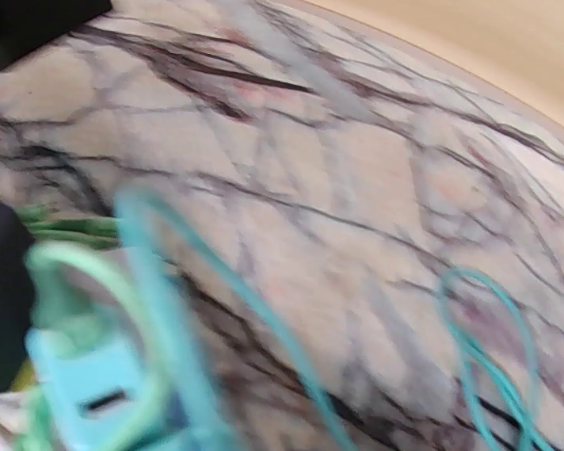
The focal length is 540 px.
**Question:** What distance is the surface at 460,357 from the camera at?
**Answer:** 21.5cm

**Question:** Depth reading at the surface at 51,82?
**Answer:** 30.1cm

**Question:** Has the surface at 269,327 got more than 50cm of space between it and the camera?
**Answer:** no

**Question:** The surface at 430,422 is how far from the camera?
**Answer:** 19.8cm

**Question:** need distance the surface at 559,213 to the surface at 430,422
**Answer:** 15.0cm

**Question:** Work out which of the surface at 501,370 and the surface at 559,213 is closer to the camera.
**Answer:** the surface at 501,370

